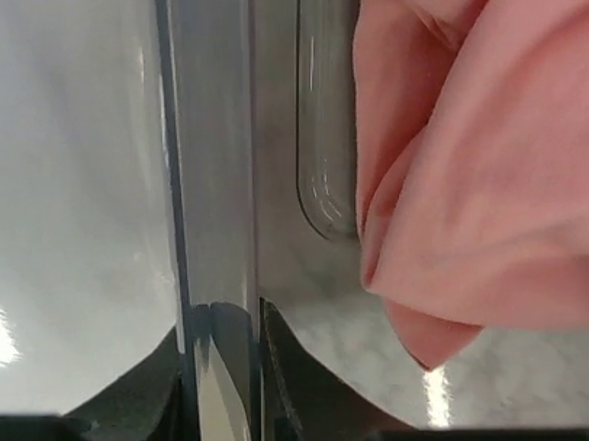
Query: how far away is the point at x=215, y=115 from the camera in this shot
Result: around 16.5 centimeters
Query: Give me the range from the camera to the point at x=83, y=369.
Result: around 17.5 centimeters
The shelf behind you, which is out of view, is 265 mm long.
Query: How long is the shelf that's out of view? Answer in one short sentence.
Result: The shelf is 265 mm long.
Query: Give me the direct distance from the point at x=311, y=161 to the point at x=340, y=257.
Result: around 3.8 centimeters
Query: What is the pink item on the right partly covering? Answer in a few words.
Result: A clear object with a rounded corner
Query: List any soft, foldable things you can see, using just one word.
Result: Cloth
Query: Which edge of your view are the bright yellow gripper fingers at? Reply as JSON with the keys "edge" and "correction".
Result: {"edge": "bottom", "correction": "The gripper fingers are black, not bright yellow."}
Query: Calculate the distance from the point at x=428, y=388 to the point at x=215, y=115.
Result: around 15.1 centimeters
